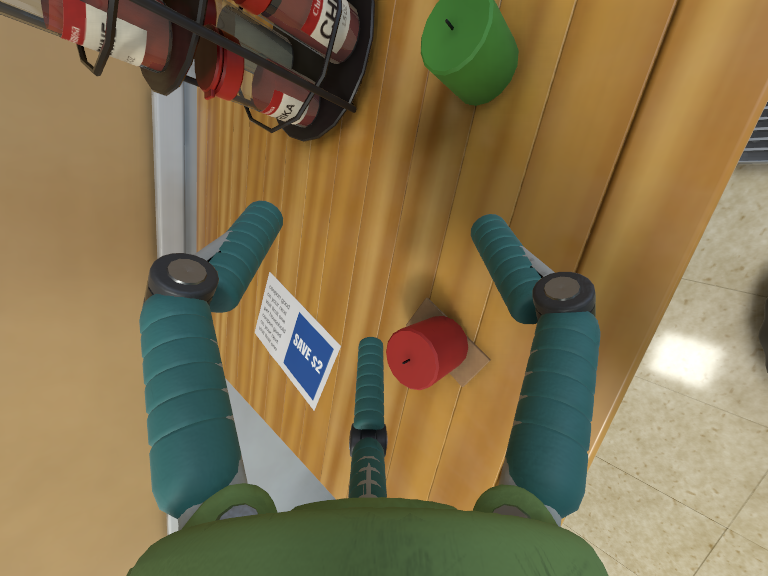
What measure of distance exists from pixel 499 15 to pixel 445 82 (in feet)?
0.13

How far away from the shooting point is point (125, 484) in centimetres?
66.8

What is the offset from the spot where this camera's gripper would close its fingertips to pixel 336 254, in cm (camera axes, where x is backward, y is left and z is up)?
(-18.5, 4.7, 3.2)

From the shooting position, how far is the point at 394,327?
0.902ft

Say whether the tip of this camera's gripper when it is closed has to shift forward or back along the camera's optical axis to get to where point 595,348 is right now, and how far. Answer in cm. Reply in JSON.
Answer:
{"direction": "back", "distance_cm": 6.3}

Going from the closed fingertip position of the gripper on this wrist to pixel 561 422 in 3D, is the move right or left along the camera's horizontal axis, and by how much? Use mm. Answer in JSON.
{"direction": "right", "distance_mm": 38}

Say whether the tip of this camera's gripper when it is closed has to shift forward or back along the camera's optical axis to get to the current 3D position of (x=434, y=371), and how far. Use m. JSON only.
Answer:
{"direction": "forward", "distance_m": 0.060}

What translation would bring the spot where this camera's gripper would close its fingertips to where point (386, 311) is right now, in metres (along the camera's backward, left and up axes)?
(-0.149, -0.006, -0.027)

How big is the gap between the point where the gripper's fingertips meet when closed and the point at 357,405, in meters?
0.06

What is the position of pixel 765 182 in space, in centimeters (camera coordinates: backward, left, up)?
(-68.4, -89.2, 24.7)

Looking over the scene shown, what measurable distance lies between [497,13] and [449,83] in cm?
3.7

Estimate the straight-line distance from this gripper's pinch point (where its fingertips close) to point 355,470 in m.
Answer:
0.08

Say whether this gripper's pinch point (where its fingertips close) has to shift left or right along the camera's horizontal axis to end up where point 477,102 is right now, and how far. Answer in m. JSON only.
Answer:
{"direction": "right", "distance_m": 0.068}

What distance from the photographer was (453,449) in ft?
0.82

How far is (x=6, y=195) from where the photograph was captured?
41.8 centimetres

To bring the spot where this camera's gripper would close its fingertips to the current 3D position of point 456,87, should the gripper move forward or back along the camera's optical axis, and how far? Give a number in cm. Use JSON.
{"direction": "forward", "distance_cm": 5.2}

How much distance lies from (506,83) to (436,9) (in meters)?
0.06

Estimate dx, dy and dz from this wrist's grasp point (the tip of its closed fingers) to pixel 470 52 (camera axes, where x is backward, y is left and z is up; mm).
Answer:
(-28, -50, 123)

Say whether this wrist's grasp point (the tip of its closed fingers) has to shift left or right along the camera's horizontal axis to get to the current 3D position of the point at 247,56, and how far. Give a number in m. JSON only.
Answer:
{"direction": "left", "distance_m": 0.087}

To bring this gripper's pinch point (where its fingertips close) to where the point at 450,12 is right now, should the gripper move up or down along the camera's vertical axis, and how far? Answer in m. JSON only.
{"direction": "up", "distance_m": 0.148}
